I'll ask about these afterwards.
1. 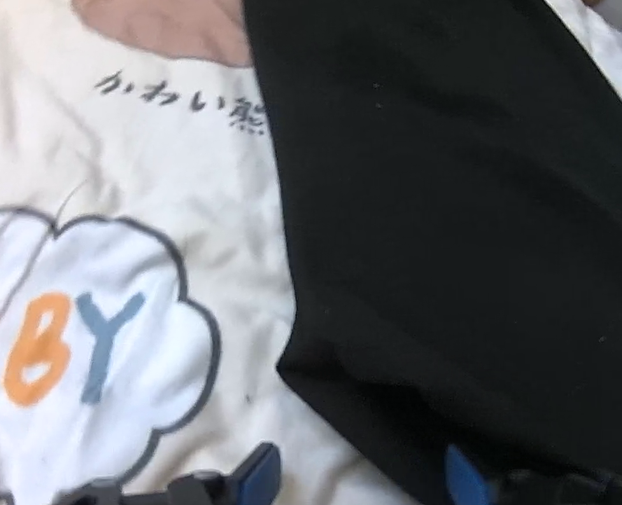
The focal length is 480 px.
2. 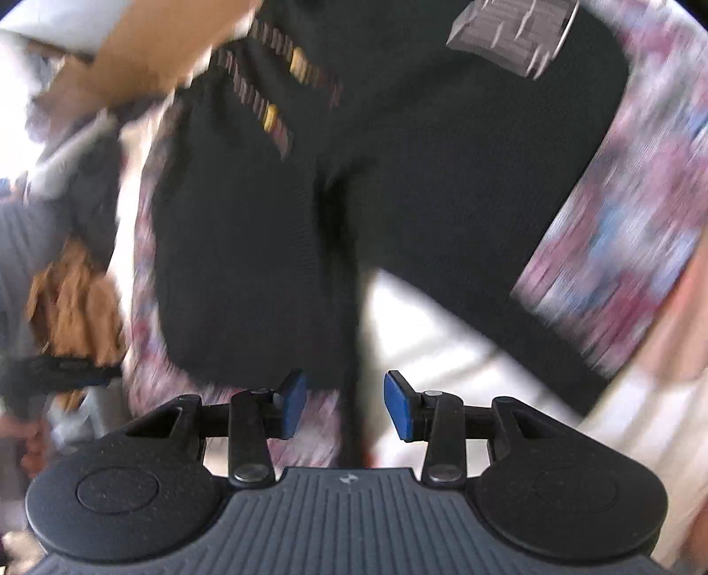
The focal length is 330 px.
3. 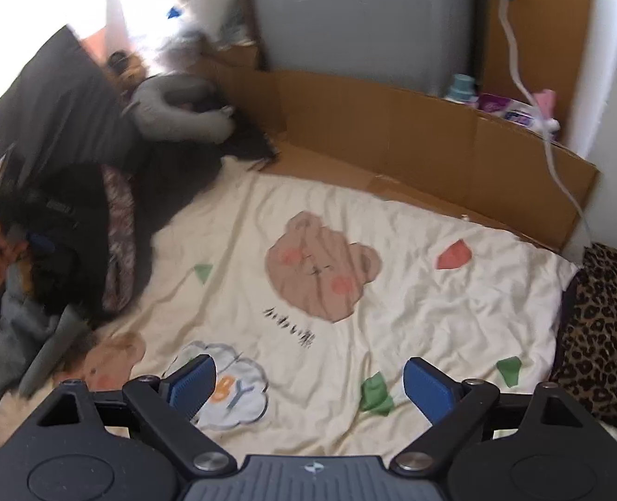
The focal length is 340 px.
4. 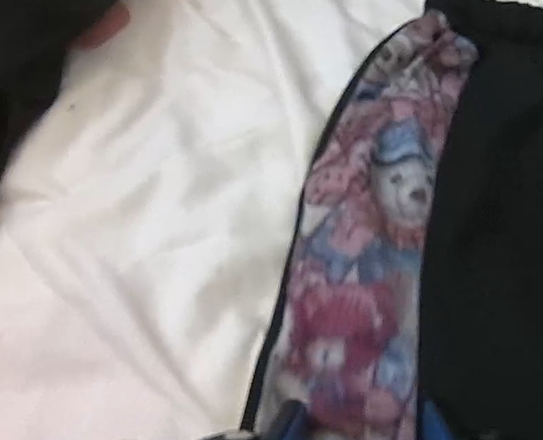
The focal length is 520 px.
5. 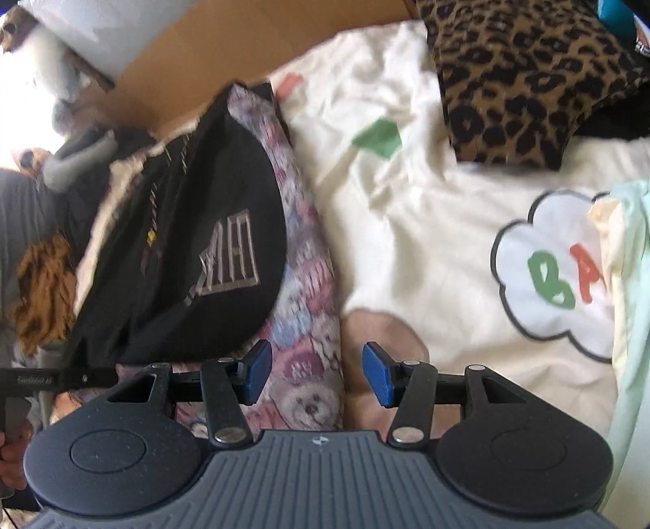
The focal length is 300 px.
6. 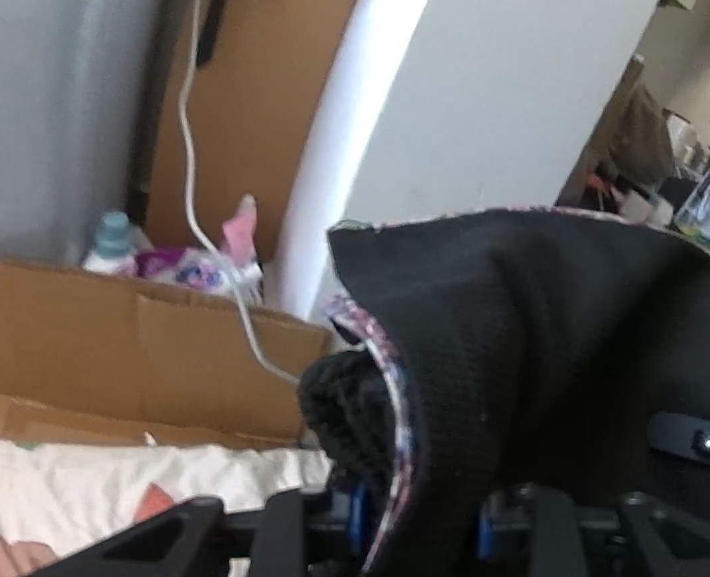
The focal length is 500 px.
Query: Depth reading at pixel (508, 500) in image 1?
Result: about 3.1 inches
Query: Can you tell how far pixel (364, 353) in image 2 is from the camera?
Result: about 8.1 inches
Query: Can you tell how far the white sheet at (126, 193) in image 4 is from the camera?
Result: about 9.0 inches
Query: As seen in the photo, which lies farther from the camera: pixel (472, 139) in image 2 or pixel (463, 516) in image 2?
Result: pixel (472, 139) in image 2
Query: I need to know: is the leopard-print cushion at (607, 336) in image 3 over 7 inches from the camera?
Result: yes
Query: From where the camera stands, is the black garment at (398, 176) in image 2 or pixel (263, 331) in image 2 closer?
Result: the black garment at (398, 176) in image 2
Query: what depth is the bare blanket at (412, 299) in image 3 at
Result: about 21.1 inches
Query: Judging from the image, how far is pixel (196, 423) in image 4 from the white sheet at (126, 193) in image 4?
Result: about 4.3 inches
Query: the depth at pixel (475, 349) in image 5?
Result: about 6.3 inches
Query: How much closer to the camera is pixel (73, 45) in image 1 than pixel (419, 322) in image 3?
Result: 10.3 inches
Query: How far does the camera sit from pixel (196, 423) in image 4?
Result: about 6.8 inches
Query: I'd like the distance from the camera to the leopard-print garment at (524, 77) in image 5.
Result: about 5.9 inches
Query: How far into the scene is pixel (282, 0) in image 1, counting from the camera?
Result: about 11.0 inches
